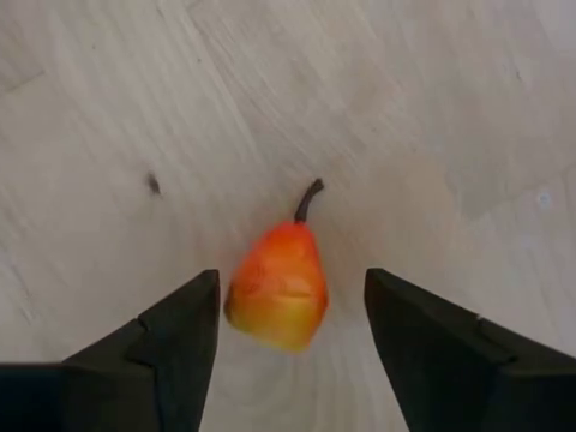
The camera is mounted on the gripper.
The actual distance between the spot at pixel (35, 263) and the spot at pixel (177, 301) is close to 6.8cm.
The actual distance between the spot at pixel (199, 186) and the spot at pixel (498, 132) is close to 9.7cm.
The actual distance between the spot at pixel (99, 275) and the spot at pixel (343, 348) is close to 8.4cm.
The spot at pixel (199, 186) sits 12.0cm from the camera.
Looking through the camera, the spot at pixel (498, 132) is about 13.0cm away.
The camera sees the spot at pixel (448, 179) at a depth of 12.9cm.
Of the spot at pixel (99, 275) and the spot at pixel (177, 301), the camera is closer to the spot at pixel (177, 301).
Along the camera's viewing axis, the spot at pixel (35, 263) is 11.6cm out.
